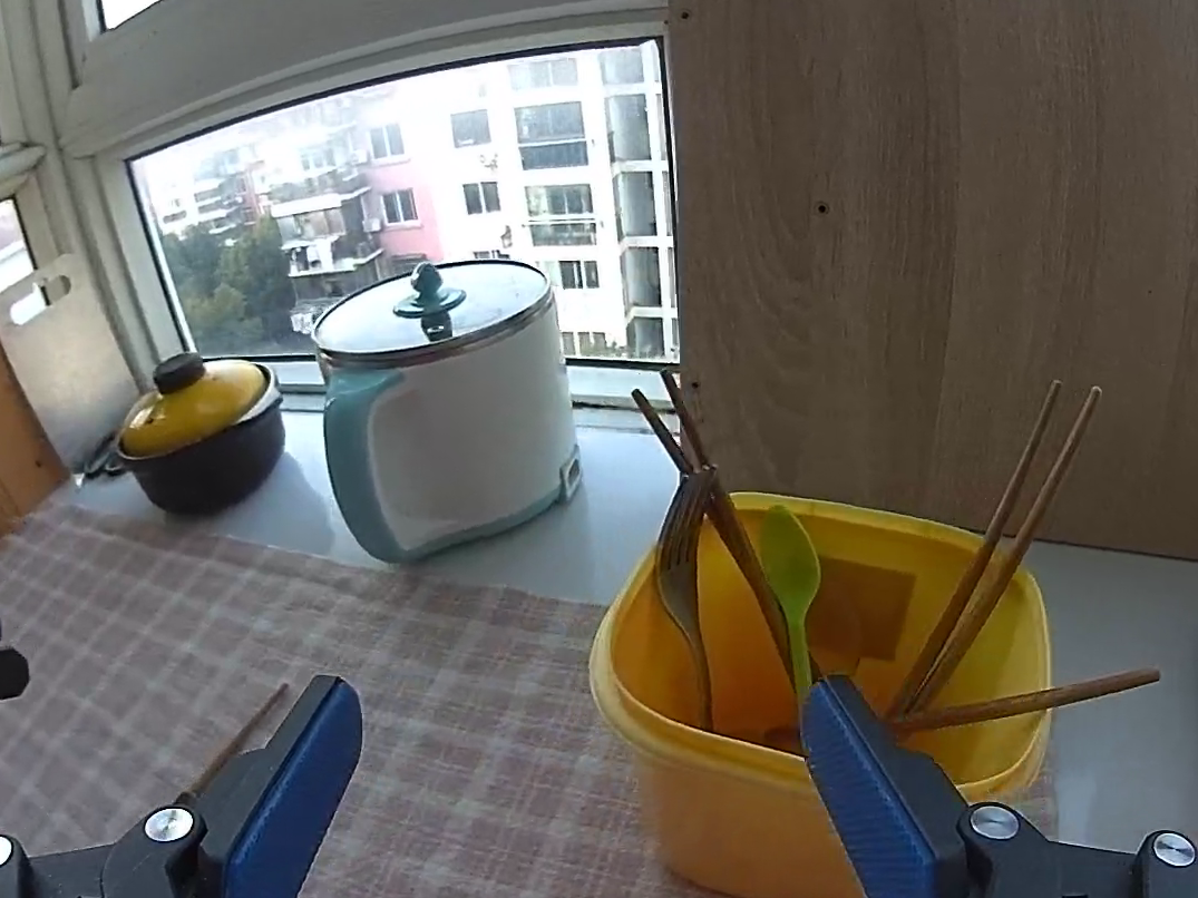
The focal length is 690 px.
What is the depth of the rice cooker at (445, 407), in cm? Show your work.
Physical size: about 18.6 cm
Edge pixels: (419, 265), (469, 539)
Size in the image = sqrt((469 - 419)^2 + (539 - 265)^2) = 279 px
Depth = focal length * physical size / size in the image = 690 * 18.6 / 279 = 46.0 cm
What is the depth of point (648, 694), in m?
0.231
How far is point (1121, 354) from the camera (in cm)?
33.0
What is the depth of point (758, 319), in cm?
41.5
